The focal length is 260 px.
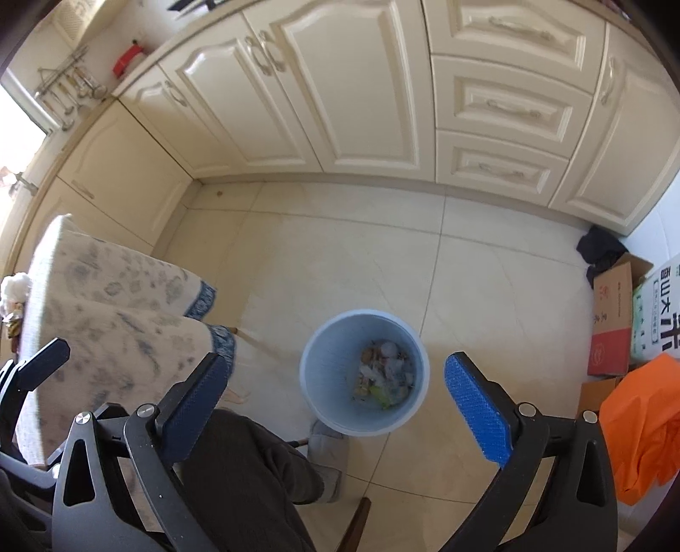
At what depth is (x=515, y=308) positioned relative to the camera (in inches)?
25.19

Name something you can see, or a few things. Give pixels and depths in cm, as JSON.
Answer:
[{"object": "trash-filled blue bin", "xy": [314, 382], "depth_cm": 51.3}]

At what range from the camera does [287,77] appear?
53.4 cm

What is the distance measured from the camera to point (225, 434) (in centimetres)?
28.7

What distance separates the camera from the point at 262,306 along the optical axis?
865 mm

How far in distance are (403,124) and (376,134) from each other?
94mm

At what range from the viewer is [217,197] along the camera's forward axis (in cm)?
115.6

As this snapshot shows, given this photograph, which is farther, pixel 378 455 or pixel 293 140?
pixel 293 140

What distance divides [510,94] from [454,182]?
37.6 centimetres

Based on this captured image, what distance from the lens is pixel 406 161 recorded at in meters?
0.730

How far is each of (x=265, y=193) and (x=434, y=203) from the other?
0.690 metres

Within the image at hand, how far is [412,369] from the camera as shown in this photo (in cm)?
61.9

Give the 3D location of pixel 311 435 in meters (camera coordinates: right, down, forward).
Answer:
(-0.063, 0.430, 0.630)

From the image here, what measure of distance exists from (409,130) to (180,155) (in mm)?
1035

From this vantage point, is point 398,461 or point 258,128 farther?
point 258,128

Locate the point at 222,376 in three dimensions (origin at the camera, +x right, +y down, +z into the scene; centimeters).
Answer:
(-4.7, 4.1, 9.9)

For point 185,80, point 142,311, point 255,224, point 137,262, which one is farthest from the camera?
point 255,224

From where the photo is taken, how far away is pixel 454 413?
0.589 meters
